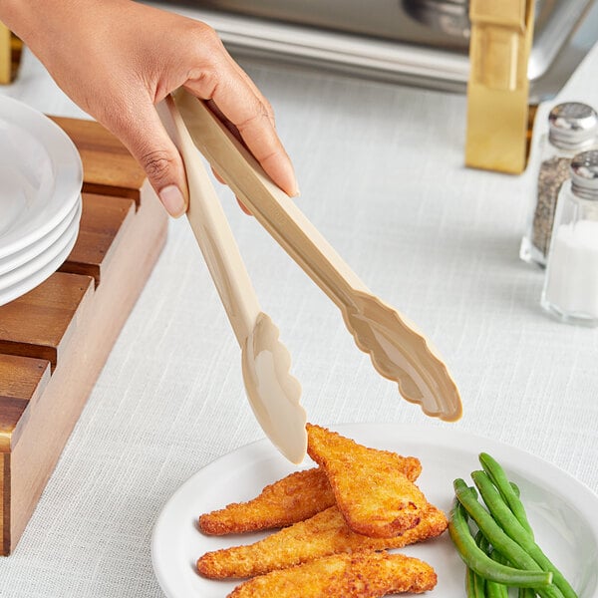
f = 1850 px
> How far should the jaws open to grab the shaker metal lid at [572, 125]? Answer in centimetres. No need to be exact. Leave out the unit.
3
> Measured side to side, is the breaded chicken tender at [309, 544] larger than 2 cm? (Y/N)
Y.
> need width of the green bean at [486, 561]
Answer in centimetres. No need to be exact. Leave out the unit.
1
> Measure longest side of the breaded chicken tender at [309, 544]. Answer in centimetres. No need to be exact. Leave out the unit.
14
